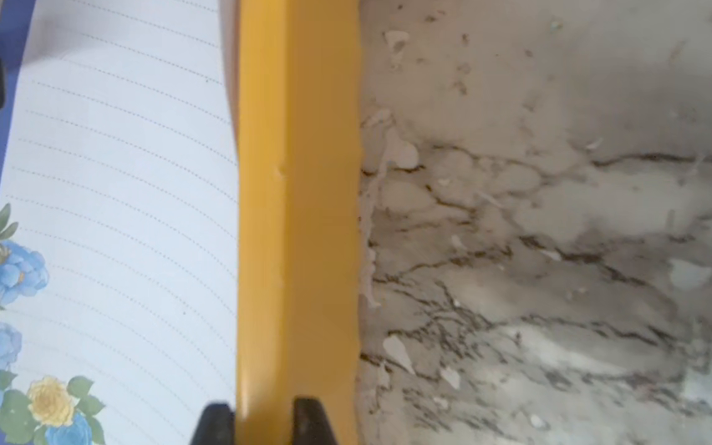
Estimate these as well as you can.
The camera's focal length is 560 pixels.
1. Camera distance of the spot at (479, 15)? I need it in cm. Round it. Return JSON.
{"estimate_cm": 14}
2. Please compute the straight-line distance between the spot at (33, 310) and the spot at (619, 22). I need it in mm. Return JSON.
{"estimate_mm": 194}
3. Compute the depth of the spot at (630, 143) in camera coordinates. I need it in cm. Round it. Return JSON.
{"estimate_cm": 13}
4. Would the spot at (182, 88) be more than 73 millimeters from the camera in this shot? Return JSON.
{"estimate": true}
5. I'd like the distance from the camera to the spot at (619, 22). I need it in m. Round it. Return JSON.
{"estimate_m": 0.13}
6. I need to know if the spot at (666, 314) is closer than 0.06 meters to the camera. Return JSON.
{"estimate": false}
